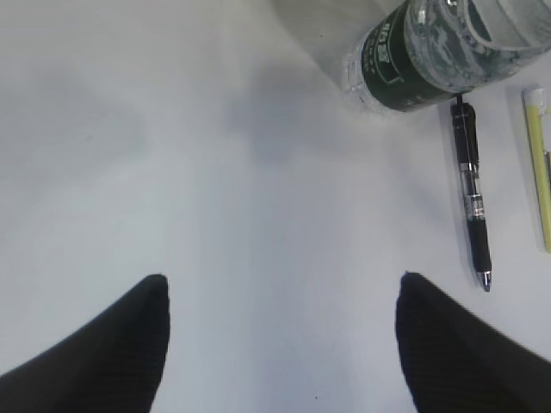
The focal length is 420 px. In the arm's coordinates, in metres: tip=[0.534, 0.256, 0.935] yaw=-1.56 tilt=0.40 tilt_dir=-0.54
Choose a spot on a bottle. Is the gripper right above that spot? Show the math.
Bottle: at (436, 49)
Spot straight below the gripper: (226, 233)
Error right in the image: about 0.081 m
Error up in the image: about 0.093 m
Image right, in the arm's axes = (cos(yaw), sin(yaw)) = (cos(-1.56), sin(-1.56)) = (0.011, -1.000)
Image up, in the arm's axes = (-sin(yaw), cos(yaw)) = (1.000, 0.011)
Move = error right * image right + error up * image up = 0.081 * (0.011, -1.000) + 0.093 * (1.000, 0.011) = (0.094, -0.080) m
Target = tip + move = (0.534, 0.256) + (0.094, -0.080) = (0.628, 0.176) m
Length of the move = sqrt(0.094^2 + (-0.080)^2) = 0.123 m
Lined up (within 0.02 m)? 0.123 >= 0.02, so no
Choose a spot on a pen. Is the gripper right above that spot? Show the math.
Pen: at (463, 115)
Spot straight below the gripper: (226, 233)
Error right in the image: about 0.168 m
Error up in the image: about 0.082 m
Image right, in the arm's axes = (cos(yaw), sin(yaw)) = (cos(-1.56), sin(-1.56)) = (0.011, -1.000)
Image up, in the arm's axes = (-sin(yaw), cos(yaw)) = (1.000, 0.011)
Move = error right * image right + error up * image up = 0.168 * (0.011, -1.000) + 0.082 * (1.000, 0.011) = (0.084, -0.167) m
Target = tip + move = (0.534, 0.256) + (0.084, -0.167) = (0.618, 0.089) m
Length of the move = sqrt(0.084^2 + (-0.167)^2) = 0.187 m
Lined up (within 0.02 m)? 0.187 >= 0.02, so no
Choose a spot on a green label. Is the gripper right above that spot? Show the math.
Green label: at (394, 82)
Spot straight below the gripper: (226, 233)
Error right in the image: about 0.083 m
Error up in the image: about 0.088 m
Image right, in the arm's axes = (cos(yaw), sin(yaw)) = (cos(-1.56), sin(-1.56)) = (0.011, -1.000)
Image up, in the arm's axes = (-sin(yaw), cos(yaw)) = (1.000, 0.011)
Move = error right * image right + error up * image up = 0.083 * (0.011, -1.000) + 0.088 * (1.000, 0.011) = (0.089, -0.082) m
Target = tip + move = (0.534, 0.256) + (0.089, -0.082) = (0.623, 0.174) m
Length of the move = sqrt(0.089^2 + (-0.082)^2) = 0.121 m
Lined up (within 0.02 m)? 0.121 >= 0.02, so no
